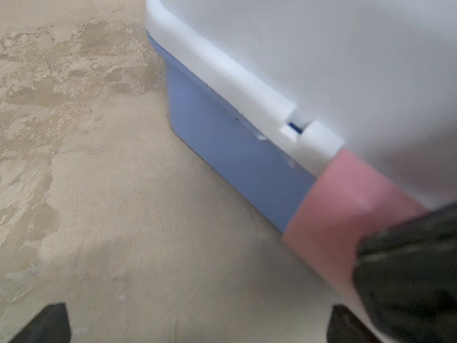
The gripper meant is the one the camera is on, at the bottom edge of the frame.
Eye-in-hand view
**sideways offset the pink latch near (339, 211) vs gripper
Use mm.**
35 to the right

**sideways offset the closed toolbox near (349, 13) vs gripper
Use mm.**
39 to the right

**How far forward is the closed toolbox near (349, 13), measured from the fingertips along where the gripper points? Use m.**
0.02

